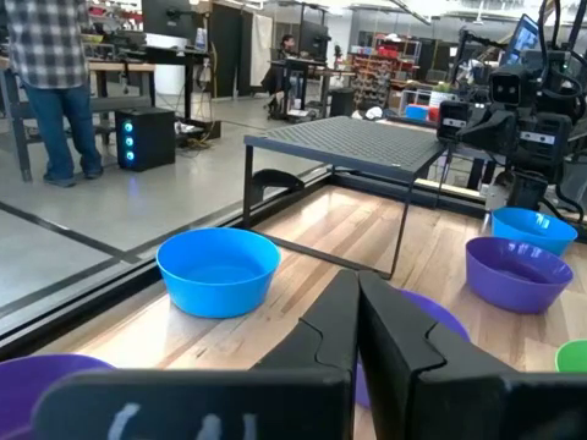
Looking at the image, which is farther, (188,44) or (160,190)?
(188,44)

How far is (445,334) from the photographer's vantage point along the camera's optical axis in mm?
68

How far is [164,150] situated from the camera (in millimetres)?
3081

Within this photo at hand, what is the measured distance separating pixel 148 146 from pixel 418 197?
263.3 centimetres

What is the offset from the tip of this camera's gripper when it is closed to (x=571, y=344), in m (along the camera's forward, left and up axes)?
(0.188, -0.203, -0.078)

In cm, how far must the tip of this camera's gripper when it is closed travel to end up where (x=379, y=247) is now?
43.0

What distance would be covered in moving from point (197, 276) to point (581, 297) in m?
0.449

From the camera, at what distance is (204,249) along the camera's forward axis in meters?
0.434

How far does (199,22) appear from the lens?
11.539 ft

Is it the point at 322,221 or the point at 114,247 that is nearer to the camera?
the point at 322,221

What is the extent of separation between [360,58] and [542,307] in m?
3.625

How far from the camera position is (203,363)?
315 millimetres

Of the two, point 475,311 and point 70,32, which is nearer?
point 475,311

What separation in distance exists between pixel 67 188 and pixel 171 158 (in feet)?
2.593

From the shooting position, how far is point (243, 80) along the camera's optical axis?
4.115 meters

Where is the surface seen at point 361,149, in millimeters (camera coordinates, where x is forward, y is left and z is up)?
(472, -82, 84)

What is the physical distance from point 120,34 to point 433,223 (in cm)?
299.2

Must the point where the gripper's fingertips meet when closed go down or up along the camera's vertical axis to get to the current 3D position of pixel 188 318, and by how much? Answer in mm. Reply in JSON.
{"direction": "down", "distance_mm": 68}

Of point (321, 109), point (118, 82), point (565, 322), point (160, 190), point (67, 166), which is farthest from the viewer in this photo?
point (321, 109)

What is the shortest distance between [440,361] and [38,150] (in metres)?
3.640

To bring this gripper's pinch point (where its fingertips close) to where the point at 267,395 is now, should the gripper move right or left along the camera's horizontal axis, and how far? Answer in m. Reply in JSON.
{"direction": "left", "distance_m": 0.021}

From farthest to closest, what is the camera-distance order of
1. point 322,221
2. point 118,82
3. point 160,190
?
point 118,82
point 160,190
point 322,221

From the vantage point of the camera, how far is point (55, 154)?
2.419 metres

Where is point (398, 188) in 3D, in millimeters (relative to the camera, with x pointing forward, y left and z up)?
(705, -190, 56)

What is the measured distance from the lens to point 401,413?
65 millimetres

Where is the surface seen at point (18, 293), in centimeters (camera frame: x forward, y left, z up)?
(161.7, 106.3, -28.9)

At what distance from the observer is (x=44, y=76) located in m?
2.114
